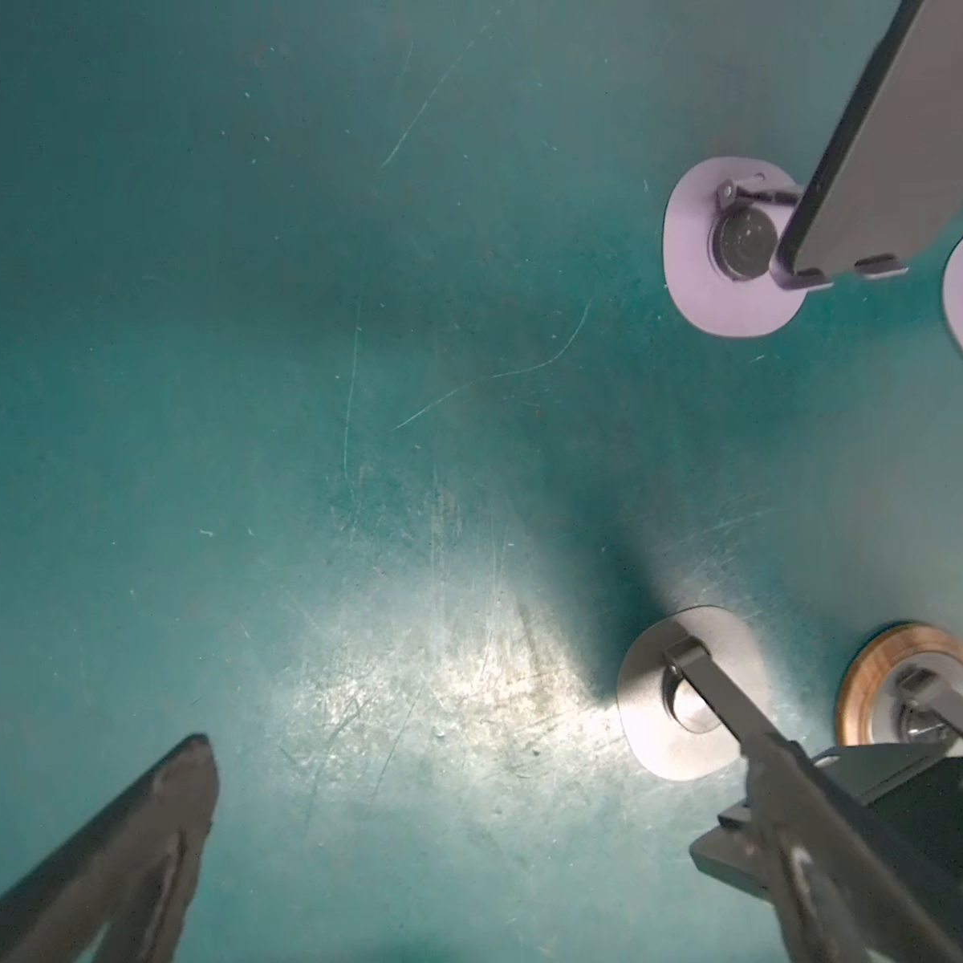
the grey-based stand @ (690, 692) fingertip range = 8.2 in
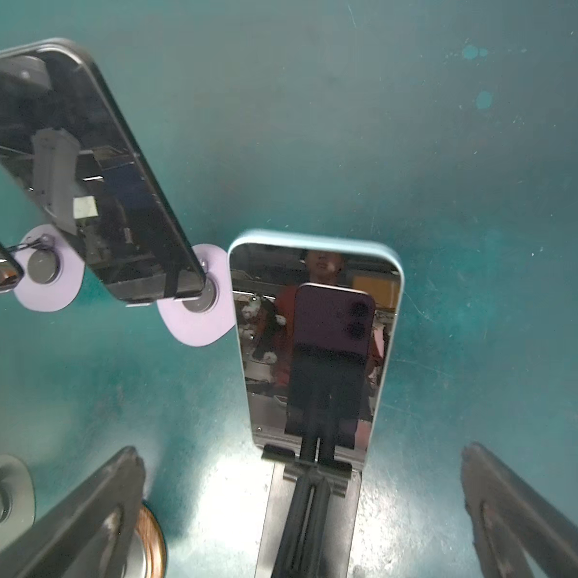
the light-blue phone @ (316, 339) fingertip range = 2.6 in
